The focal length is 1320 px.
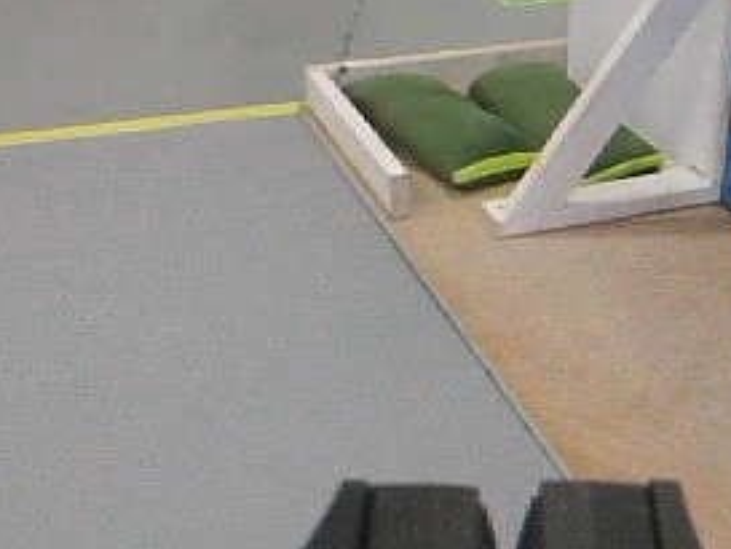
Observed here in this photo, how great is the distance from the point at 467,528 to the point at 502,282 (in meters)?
1.830

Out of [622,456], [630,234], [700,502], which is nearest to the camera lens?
[700,502]

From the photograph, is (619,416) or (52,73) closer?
(619,416)

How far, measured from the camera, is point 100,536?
1.517 meters

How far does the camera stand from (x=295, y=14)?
10.167 feet

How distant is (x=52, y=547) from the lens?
1.502m

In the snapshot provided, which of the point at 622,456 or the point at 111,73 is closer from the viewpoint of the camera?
the point at 622,456

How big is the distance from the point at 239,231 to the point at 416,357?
47.5 centimetres

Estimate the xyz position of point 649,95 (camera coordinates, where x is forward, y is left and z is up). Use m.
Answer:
(2.307, -0.504, 0.320)

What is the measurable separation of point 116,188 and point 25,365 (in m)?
0.541

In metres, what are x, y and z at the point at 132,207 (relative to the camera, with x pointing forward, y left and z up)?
(2.232, 0.382, 0.111)

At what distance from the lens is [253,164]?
2374 mm

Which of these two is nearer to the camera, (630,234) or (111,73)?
(630,234)

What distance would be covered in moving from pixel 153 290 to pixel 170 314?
0.080m

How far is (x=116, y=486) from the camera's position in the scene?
1594mm

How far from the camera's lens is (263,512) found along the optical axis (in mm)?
1538

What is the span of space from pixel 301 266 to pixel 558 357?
1.528ft

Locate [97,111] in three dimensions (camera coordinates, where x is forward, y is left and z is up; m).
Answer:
(2.602, 0.510, 0.315)

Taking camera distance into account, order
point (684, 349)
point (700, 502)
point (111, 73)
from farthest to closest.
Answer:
1. point (111, 73)
2. point (684, 349)
3. point (700, 502)

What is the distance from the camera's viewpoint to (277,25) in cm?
302.3

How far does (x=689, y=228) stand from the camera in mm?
2079

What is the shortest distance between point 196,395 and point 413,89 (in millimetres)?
886

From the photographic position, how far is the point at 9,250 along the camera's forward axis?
211.8 centimetres
